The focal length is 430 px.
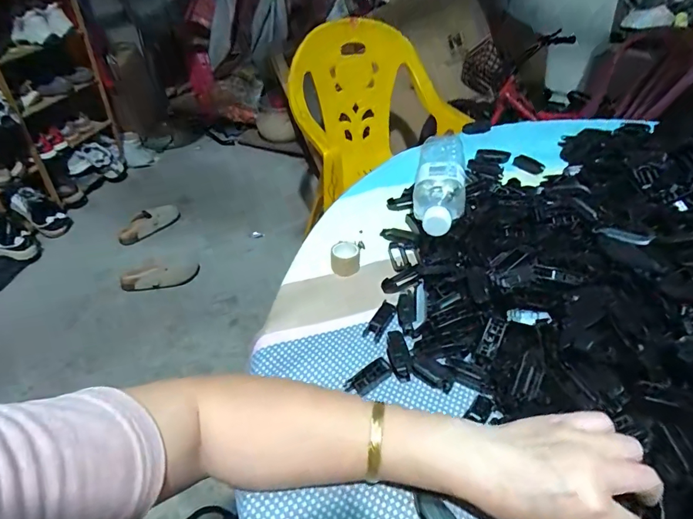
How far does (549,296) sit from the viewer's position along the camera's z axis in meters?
0.38

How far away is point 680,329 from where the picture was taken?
12.73 inches

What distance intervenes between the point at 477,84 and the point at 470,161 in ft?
5.50

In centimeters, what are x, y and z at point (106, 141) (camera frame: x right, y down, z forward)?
(-134.9, -66.4, 239.9)

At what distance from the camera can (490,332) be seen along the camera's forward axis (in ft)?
1.30

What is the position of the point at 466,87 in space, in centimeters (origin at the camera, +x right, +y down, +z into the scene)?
(60.8, -87.4, 217.6)

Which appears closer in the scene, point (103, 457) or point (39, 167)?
point (103, 457)

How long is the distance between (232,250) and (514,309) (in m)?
1.55

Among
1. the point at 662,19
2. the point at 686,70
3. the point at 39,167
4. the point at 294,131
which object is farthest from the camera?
the point at 294,131

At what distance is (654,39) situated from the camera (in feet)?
4.95

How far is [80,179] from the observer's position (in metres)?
2.14

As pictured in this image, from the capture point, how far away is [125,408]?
27.2cm

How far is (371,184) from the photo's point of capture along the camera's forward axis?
654mm

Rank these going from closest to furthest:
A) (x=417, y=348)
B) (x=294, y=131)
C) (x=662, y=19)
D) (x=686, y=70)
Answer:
(x=417, y=348) → (x=686, y=70) → (x=662, y=19) → (x=294, y=131)

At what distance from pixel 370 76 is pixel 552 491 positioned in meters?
1.60

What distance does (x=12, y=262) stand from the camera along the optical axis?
173.6 centimetres

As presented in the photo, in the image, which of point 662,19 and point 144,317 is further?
point 662,19

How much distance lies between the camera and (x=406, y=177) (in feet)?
2.08

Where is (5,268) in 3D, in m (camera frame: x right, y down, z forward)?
(-1.377, 0.037, 1.728)

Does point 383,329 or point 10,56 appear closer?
point 383,329

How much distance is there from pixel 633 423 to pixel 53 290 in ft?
6.20

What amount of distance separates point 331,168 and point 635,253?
1.00 metres

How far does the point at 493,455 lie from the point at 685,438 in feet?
0.54
